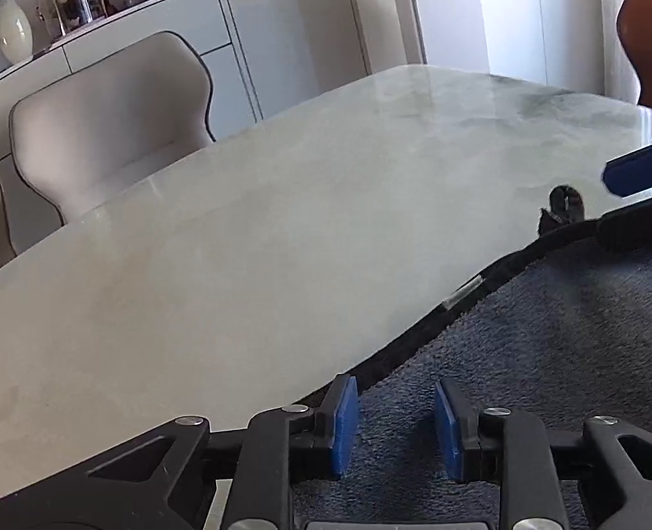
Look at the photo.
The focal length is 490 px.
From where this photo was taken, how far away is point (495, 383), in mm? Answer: 159 mm
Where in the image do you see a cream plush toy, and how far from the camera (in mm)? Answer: I can't answer that: there isn't a cream plush toy in the photo.
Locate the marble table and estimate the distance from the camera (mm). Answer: (263, 239), 326 mm
